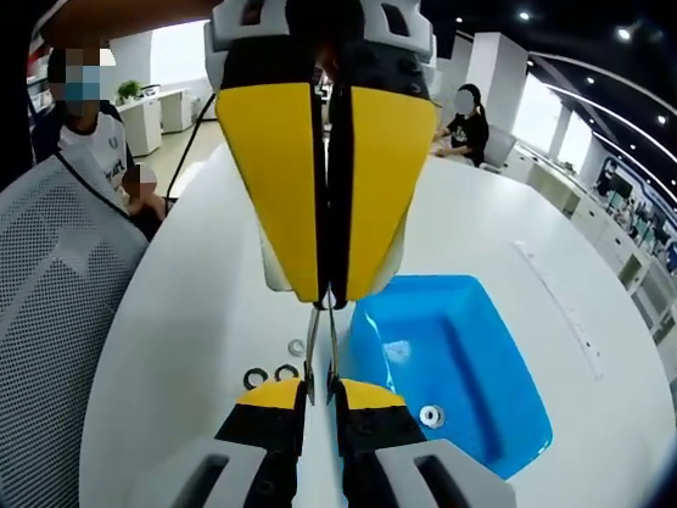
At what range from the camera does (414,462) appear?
0.162 feet

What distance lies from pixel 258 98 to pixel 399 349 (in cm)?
20.4

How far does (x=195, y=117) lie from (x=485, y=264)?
4682mm

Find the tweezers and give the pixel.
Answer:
(312, 341)

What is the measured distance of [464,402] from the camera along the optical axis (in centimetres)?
16.7

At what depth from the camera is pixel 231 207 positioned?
0.331 metres

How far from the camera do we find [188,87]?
304.3cm

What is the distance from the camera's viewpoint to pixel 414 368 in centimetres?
18.8

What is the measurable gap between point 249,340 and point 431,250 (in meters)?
0.252

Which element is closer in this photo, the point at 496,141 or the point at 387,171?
the point at 387,171

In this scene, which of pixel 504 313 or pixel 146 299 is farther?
pixel 504 313

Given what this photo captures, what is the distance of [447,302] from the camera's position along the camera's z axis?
0.737 ft

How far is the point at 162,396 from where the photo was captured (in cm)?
13.2

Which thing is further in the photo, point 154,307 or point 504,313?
point 504,313

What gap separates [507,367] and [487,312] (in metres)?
0.051

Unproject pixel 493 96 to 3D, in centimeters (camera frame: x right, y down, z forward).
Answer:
(241.7, -243.1, 288.3)

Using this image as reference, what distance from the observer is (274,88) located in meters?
0.047

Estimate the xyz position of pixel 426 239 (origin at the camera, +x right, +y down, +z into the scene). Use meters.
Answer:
(0.124, -0.021, 0.348)
